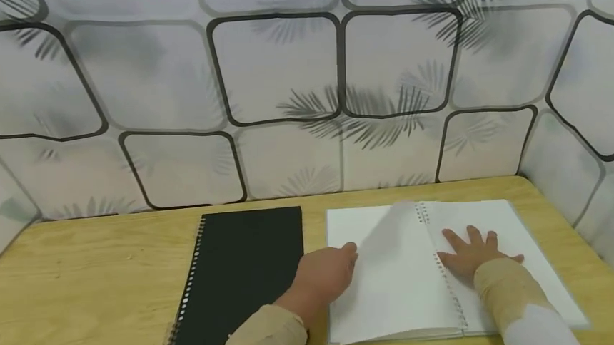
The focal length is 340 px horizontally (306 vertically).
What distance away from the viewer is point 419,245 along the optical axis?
582 millimetres

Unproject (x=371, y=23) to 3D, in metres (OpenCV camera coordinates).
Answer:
(0.098, -0.251, 0.489)

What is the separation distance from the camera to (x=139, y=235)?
662mm

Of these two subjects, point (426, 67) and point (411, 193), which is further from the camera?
point (411, 193)

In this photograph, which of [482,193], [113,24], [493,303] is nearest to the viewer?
[493,303]

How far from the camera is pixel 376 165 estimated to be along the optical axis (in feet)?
2.19

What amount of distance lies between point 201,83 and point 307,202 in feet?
1.03

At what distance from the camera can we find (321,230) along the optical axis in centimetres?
63.3

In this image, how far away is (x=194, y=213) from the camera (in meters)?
0.69

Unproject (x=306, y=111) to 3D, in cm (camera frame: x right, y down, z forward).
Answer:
(-0.1, -11.7, 58.9)

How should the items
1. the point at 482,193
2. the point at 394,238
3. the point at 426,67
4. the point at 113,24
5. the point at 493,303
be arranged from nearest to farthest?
the point at 493,303
the point at 113,24
the point at 426,67
the point at 394,238
the point at 482,193

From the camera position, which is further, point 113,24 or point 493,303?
point 113,24

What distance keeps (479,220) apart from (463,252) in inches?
3.83

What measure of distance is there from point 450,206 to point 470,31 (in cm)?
35.0

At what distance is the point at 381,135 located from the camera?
61.9cm

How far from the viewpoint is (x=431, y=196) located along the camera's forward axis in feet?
2.19

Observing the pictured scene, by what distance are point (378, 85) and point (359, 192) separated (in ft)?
0.84

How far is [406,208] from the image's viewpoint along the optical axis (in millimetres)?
646

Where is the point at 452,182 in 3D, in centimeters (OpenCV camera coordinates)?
(31.0, 2.5, 70.8)

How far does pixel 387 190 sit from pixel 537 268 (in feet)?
0.95

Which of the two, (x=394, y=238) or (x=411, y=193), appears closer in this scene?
(x=394, y=238)

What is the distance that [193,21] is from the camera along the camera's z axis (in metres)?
0.46

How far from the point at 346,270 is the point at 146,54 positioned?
0.45 m
